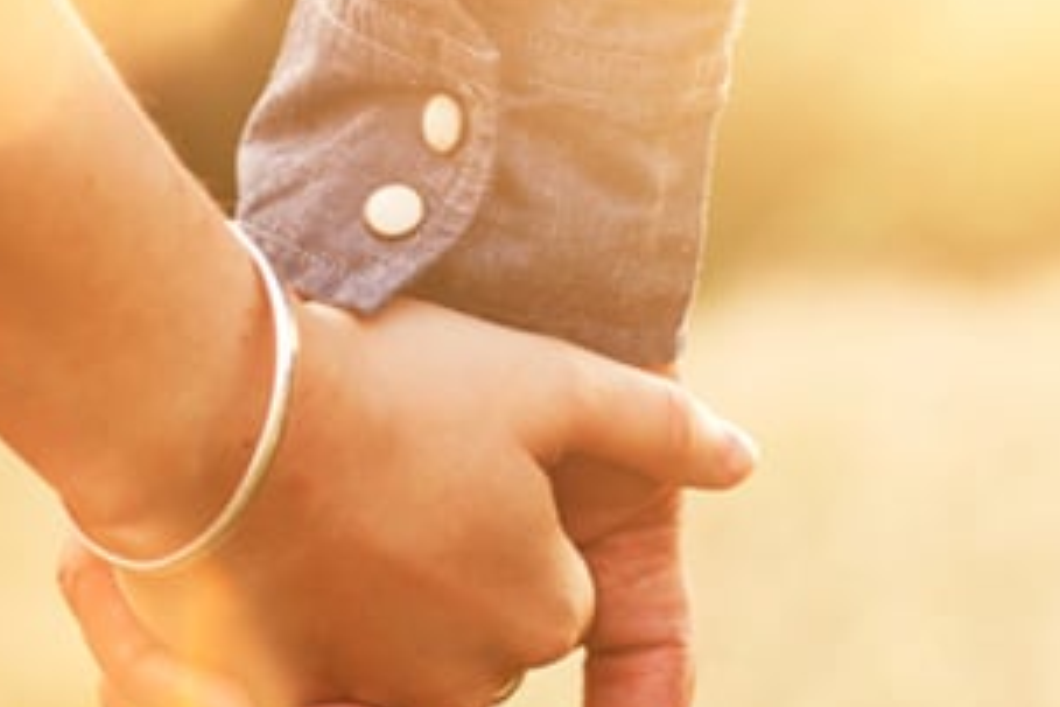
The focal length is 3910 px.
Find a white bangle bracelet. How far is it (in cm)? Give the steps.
Location: (264, 435)
Opposite edges: (169, 572), (285, 281)
Apparent size = √((285 − 169)² + (572 − 281)²) = 313 px
Real size ≈ 5.4 cm
Depth = focal length × real size / apparent size = 3910 × 5.4 / 313 = 67.5 cm
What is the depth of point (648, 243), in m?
0.754
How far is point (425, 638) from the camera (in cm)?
72.0
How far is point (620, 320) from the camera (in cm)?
75.6
